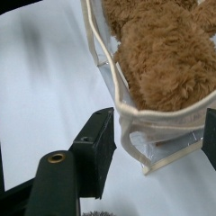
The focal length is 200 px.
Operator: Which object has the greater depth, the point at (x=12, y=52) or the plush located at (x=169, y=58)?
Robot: the point at (x=12, y=52)
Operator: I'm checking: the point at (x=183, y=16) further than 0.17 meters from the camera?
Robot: yep
